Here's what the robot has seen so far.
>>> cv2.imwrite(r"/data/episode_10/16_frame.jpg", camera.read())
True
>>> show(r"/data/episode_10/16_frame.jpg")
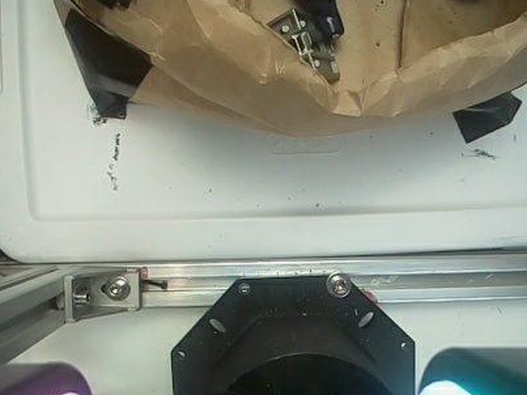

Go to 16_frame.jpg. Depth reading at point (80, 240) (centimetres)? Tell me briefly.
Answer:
Around 28.5 cm.
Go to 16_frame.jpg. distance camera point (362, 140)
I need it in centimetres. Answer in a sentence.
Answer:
It's about 30.1 cm away.
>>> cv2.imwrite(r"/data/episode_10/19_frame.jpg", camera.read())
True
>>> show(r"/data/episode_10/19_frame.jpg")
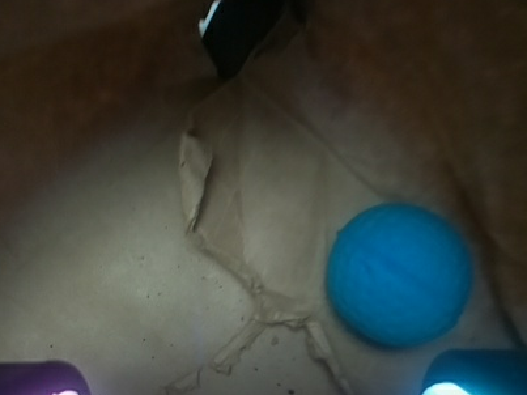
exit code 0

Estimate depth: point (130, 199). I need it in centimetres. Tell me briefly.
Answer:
14.3 cm.
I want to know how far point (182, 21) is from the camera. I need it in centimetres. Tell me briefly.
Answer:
Roughly 14.1 cm.
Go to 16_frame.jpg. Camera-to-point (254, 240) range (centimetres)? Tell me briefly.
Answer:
28.9 cm, roughly.
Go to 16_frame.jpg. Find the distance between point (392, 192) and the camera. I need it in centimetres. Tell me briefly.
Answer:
29.7 cm, roughly.
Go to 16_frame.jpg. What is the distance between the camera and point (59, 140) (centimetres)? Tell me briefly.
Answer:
Roughly 29.4 cm from the viewpoint.
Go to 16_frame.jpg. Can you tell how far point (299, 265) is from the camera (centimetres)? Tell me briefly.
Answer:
Depth: 28.8 cm.
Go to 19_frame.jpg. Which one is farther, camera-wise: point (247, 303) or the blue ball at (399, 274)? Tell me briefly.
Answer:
Point (247, 303).
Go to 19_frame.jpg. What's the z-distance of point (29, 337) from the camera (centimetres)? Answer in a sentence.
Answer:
It's about 13.0 cm away.
